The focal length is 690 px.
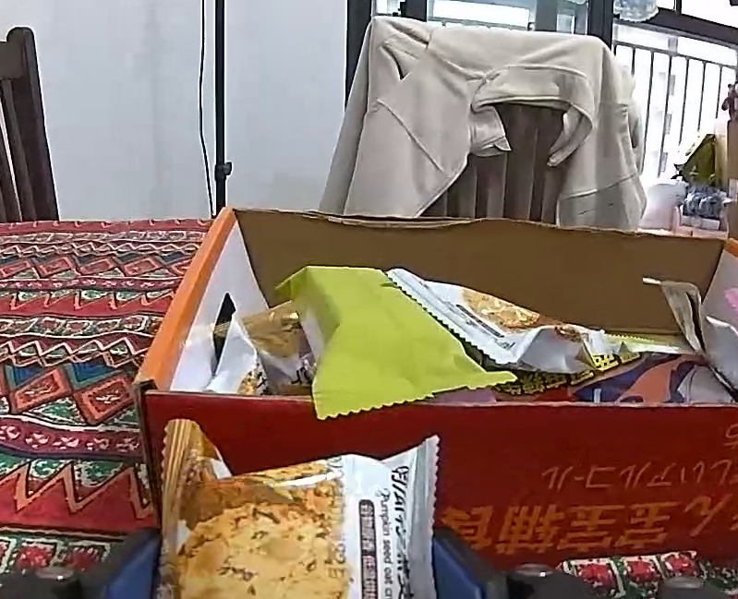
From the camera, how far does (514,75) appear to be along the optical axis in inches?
44.77

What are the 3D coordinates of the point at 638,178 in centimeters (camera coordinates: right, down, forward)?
(47.3, -21.8, 113.7)

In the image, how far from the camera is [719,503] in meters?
0.212

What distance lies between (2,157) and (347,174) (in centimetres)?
58.3

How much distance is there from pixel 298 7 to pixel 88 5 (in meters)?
0.601

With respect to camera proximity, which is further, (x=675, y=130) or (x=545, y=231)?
(x=675, y=130)

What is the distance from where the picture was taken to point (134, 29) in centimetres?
168.0

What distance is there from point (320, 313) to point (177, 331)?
49 millimetres

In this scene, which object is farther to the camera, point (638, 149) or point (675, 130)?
point (675, 130)

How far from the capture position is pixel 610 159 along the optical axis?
113.3cm

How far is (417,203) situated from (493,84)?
25.0 cm

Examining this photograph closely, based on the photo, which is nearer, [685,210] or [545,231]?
[545,231]

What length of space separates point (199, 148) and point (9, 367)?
1.573 meters

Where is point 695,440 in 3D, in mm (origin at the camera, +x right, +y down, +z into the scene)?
(105, 42, 199)

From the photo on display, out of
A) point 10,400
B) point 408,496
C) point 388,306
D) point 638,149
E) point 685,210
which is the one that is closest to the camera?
point 408,496

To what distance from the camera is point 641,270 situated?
42.1cm

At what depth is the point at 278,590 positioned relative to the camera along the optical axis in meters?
0.125

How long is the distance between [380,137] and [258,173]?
70.4 cm

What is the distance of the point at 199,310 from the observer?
258 mm

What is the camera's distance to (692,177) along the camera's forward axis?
145.61 inches

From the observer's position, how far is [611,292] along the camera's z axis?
424mm

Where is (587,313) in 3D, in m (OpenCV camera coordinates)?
(0.140, 0.007, 0.428)

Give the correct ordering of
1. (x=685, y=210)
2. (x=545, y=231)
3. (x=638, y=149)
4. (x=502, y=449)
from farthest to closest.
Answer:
(x=685, y=210), (x=638, y=149), (x=545, y=231), (x=502, y=449)
